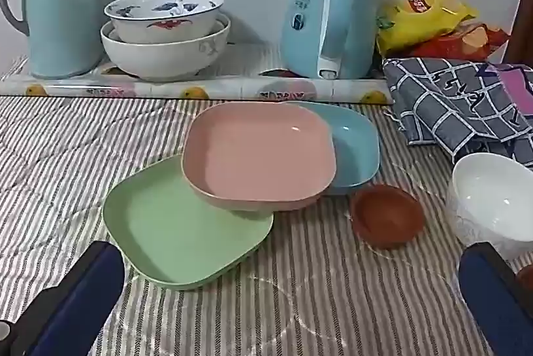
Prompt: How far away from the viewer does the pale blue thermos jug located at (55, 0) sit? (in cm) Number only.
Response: 48.9

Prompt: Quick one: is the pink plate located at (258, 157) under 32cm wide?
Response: Yes

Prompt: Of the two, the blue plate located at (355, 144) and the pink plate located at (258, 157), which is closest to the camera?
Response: pink plate

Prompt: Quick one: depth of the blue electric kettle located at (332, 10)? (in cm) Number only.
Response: 47.5

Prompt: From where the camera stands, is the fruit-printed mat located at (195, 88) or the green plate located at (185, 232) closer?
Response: green plate

